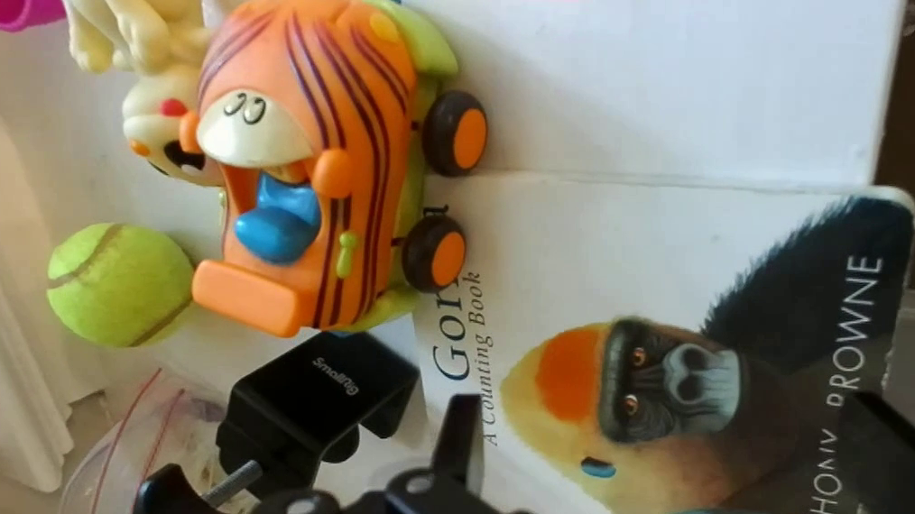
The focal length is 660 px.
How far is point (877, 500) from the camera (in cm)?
14.2
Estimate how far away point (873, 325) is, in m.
0.21
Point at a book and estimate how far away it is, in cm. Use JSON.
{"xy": [661, 323], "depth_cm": 24.0}
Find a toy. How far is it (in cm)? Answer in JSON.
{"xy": [160, 100], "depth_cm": 25.8}
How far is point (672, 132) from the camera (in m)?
0.22
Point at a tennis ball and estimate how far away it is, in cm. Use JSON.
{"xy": [120, 273], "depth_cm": 32.2}
